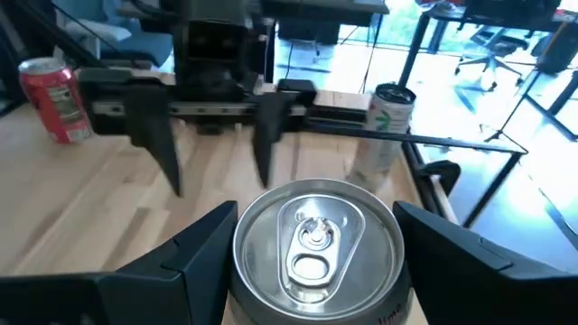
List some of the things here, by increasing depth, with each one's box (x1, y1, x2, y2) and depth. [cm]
white soda can: [348, 84, 415, 192]; 36.3 cm
black desk: [398, 9, 563, 87]; 182.4 cm
black office chair: [455, 26, 529, 90]; 290.6 cm

